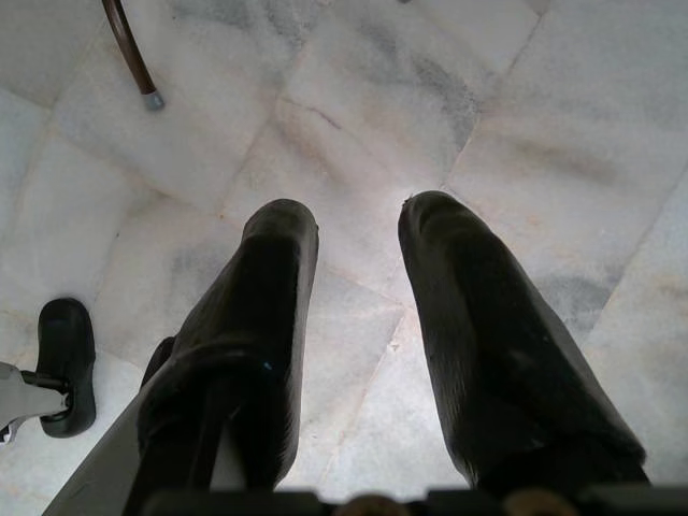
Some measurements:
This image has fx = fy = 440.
distance from camera to the pale marbled floor tiles @ <506, 97>: 67.2cm
range delta the surface at <30, 290> minus the surface at <608, 461>: 56.0cm
sensor-to-surface at <181, 139> distance: 63.6cm
the pale marbled floor tiles @ <506, 97> to the surface at <622, 131> straight line: 19.6cm
3D dist the surface at <30, 290> to the surface at <157, 211>: 21.2cm
